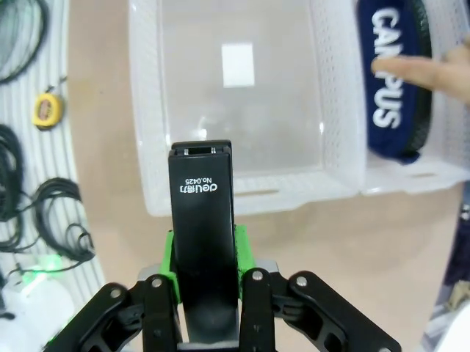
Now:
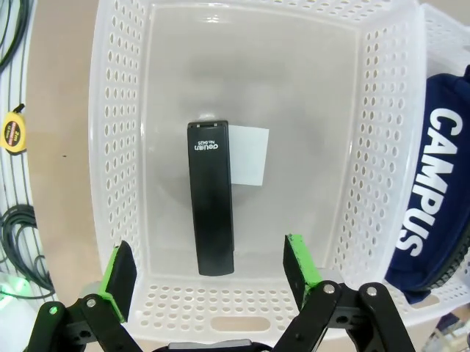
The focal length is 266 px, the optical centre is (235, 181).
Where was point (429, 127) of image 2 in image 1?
[373, 28]
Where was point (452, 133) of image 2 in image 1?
[392, 24]
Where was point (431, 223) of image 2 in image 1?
[398, 97]
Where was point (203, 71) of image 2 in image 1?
[199, 16]
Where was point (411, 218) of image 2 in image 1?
[382, 99]
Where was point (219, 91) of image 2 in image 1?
[212, 26]
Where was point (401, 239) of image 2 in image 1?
[379, 118]
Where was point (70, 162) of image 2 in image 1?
[105, 96]
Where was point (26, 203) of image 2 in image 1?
[57, 176]
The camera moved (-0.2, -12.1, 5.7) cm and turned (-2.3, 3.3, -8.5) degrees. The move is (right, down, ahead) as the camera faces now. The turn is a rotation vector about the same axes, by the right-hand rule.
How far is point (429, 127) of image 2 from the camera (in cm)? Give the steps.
Match in image 1: (373, 28)
Lens distortion: too large to triangulate
Depth ≈ 20.0 cm
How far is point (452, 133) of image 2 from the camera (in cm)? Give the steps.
Match in image 1: (392, 24)
Lens distortion: too large to triangulate
Depth ≈ 18.0 cm
